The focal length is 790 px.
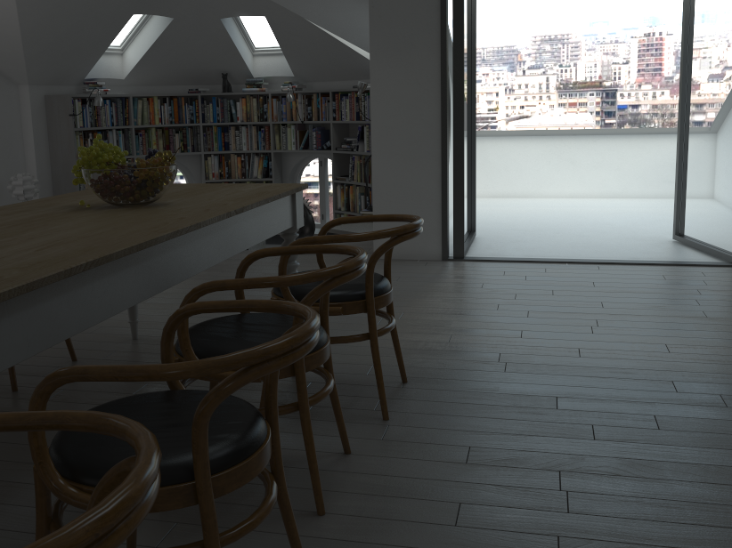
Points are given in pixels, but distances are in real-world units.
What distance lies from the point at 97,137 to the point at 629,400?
2.29 m

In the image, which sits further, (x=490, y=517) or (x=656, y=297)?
(x=656, y=297)

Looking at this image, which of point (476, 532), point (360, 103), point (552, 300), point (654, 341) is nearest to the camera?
point (476, 532)

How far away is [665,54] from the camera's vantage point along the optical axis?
2002cm

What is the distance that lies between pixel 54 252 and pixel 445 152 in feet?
13.1

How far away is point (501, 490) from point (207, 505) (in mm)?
1165

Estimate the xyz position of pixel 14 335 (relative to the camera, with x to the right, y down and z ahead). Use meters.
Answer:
(-0.78, 0.14, 1.76)

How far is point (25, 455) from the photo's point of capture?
274 cm

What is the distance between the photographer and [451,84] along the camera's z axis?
7.97 metres

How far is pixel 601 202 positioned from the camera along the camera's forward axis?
29.5 ft

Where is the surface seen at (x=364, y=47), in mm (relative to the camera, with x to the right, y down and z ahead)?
(-13, -2156, 7420)

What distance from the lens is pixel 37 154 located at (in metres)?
9.07

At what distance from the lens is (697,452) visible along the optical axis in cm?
266

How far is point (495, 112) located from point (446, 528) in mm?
21125

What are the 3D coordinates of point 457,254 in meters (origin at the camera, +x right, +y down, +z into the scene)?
(0.68, -0.14, 5.92)

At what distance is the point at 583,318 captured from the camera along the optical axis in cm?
429

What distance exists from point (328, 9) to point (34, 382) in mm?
4460

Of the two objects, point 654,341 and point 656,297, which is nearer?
point 654,341

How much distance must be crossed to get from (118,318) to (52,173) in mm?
5547

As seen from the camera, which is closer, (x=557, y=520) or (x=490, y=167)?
(x=557, y=520)

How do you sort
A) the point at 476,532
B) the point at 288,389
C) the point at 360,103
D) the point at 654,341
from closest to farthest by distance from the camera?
the point at 476,532 → the point at 288,389 → the point at 654,341 → the point at 360,103

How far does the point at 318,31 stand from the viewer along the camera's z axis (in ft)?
29.9

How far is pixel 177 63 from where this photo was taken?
1005 centimetres
